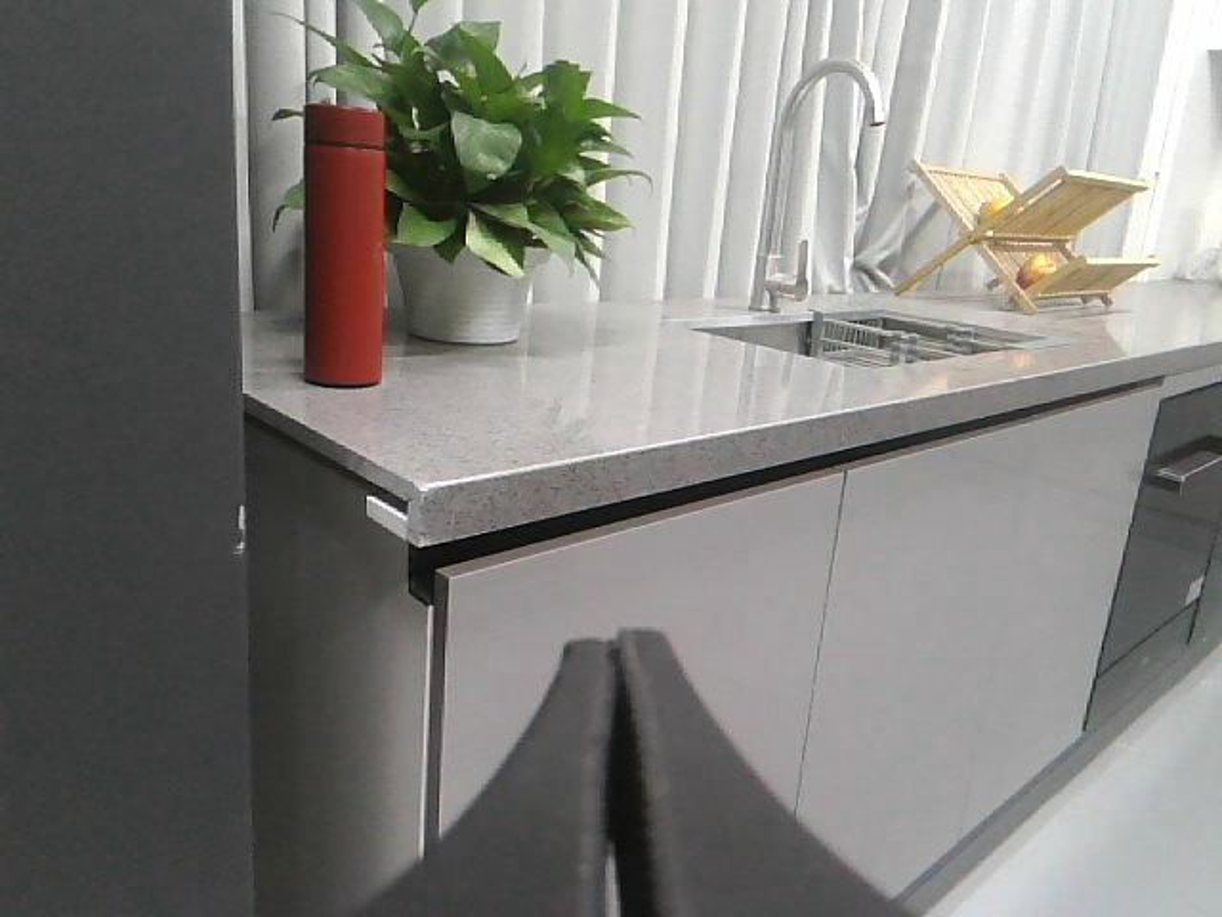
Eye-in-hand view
Between the potted plant located at (468, 182) and the plain red bottle located at (346, 247), the object deeper in the scene is the potted plant.
From one end to the other, the plain red bottle located at (346, 247) is roughly 0.243 m.
To fit around the plain red bottle located at (346, 247), the fingers should spread 0.068 m.
